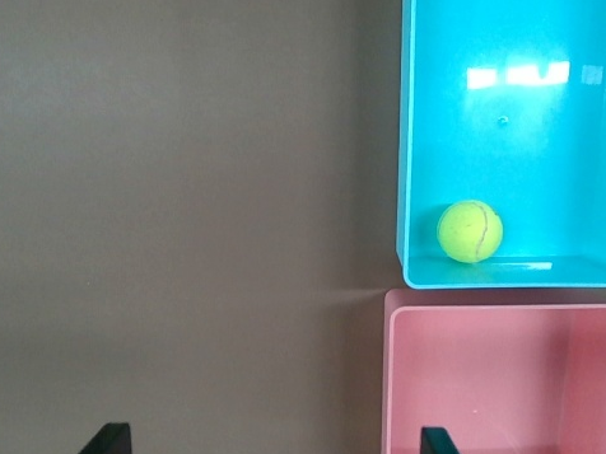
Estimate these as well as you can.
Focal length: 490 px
So how far is the surface at <495, 449> from the blue bin @ <539, 117>? -> 396 mm
Can you tell if the blue bin @ <539, 117> is more than 200 mm away from the camera? -> yes
Find the real distance, not the image one, between the surface at <383, 135> and the surface at <148, 452>. -> 473 mm
I need to know: is the surface at <401, 247> nearer the camera than the surface at <528, 335> is? -> yes
Looking at this photo, what's the depth of the surface at <295, 296>? -> 564 mm
The surface at <185, 171> — depth? -> 549 mm
